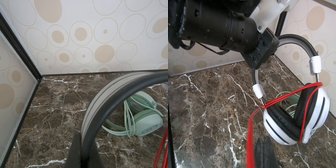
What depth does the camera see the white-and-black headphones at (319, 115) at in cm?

18.1 cm

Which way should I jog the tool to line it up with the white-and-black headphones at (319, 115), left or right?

right

